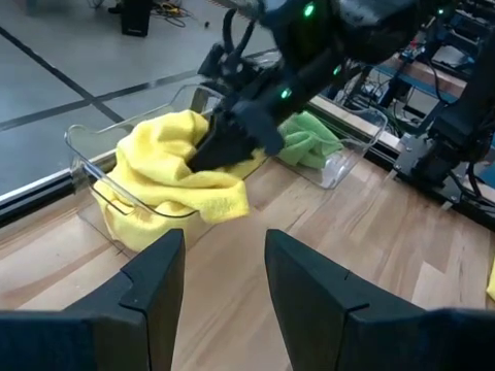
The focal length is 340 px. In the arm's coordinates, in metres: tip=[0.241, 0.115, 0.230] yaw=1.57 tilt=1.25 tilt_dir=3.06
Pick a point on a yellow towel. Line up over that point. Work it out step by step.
Yellow towel: at (151, 171)
Where the gripper would land: below the image
Gap right in the image ~ -0.029 m
Gap up in the image ~ 0.199 m
Image right, in the arm's axes = (cos(yaw), sin(yaw)) = (cos(1.57), sin(1.57)) = (0.001, 1.000)
Image up, in the arm's axes = (-sin(yaw), cos(yaw)) = (-1.000, 0.001)
Move = gap right * image right + gap up * image up = -0.029 * (0.001, 1.000) + 0.199 * (-1.000, 0.001) = (-0.199, -0.029) m
Goal = tip + move = (0.241, 0.115) + (-0.199, -0.029) = (0.042, 0.086) m
Length of the move = sqrt((-0.199)**2 + (-0.029)**2) = 0.201 m
Lined up to begin with (within 0.02 m)? 0.201 >= 0.02, so no
